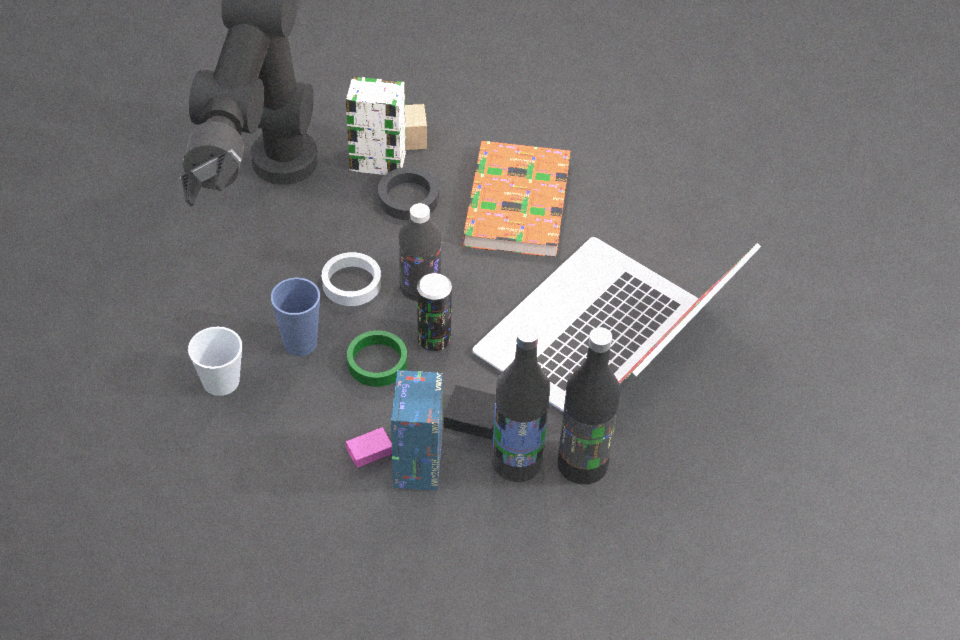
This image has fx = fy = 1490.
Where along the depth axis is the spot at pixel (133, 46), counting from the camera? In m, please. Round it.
2.8
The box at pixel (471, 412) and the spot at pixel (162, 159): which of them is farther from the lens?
spot at pixel (162, 159)
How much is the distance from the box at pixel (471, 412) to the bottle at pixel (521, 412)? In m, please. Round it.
0.2
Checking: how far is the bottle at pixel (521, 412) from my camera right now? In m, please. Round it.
2.1
